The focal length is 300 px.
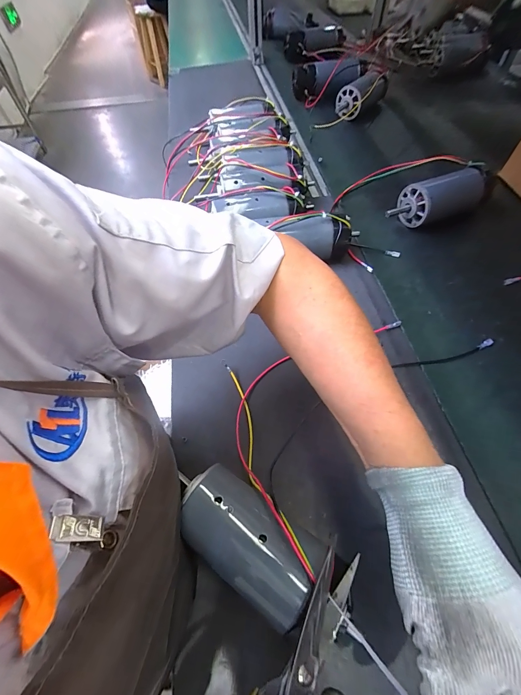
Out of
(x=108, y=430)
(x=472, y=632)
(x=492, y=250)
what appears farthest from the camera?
(x=492, y=250)

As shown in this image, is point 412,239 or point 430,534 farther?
point 412,239

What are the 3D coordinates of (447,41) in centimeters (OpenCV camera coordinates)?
(59.1, -96.6, 95.1)

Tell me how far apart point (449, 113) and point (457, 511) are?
3.458ft

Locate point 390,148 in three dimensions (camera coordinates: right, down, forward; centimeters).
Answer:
(36.3, -55.3, 83.8)

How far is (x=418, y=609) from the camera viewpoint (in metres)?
0.14

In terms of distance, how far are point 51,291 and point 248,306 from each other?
5.01 inches

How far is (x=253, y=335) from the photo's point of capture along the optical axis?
449 millimetres

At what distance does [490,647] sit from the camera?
0.423 feet

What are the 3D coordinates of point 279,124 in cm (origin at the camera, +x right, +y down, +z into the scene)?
(4.4, -51.6, 69.7)

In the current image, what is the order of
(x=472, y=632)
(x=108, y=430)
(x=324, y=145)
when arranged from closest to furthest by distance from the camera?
(x=472, y=632) → (x=108, y=430) → (x=324, y=145)

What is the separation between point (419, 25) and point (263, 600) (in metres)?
1.50

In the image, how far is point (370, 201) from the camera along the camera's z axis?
0.64m

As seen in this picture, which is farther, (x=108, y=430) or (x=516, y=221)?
(x=516, y=221)

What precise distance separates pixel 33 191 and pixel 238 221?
14.4cm

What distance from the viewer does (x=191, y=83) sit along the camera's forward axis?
115.5cm

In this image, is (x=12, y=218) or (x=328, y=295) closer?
(x=12, y=218)

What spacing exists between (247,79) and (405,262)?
42.76 inches

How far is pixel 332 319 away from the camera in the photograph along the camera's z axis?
0.23 meters

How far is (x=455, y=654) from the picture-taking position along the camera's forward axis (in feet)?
0.44

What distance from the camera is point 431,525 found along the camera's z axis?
0.16 m

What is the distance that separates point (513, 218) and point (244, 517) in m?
0.71

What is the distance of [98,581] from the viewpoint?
142 mm
